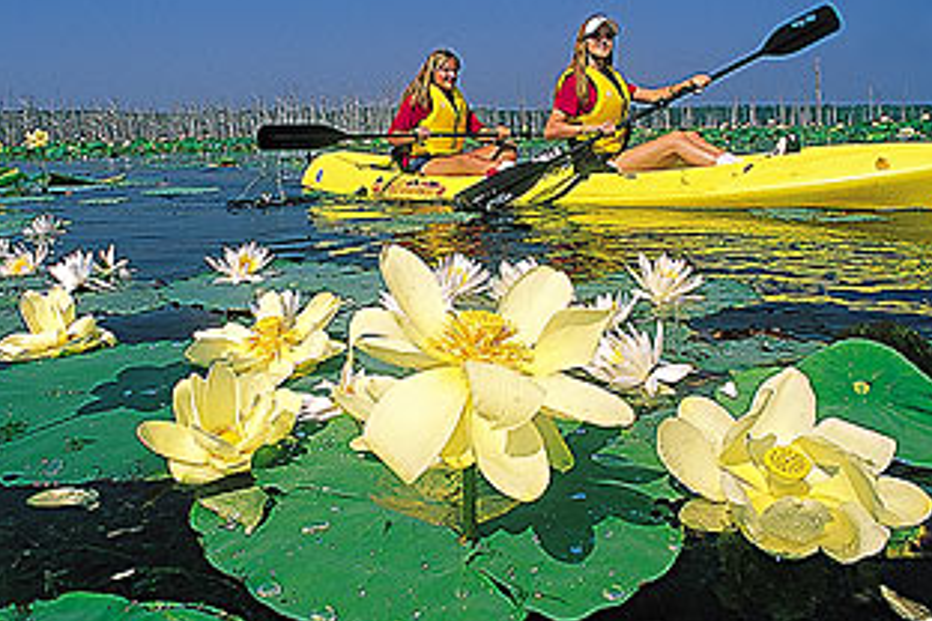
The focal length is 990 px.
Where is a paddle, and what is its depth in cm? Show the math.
Position in the image: (581, 150)
Edge pixels: (455, 207), (837, 16)
Span in pixels = √((837 − 455)² + (207 − 16)²) = 427 px
Real span ≈ 200.7 cm
Distance = focal length × real span / span in pixels = 990 × 200.7 / 427 = 465.3 cm
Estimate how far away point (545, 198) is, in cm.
495.2
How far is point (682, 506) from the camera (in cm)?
124.4
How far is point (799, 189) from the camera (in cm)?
421.5
